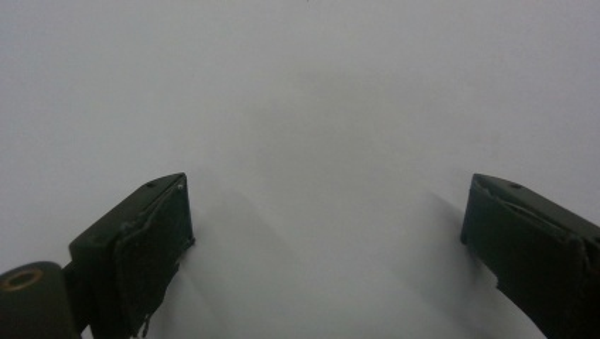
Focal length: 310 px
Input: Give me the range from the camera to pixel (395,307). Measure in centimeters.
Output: 9.2 cm
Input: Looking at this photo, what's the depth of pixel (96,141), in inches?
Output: 4.7 in
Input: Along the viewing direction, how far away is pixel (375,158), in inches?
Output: 4.5 in
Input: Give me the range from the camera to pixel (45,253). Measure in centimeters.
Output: 10.1 cm
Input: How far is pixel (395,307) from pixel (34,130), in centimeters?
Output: 15.0 cm
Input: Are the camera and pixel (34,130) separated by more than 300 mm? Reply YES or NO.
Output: NO
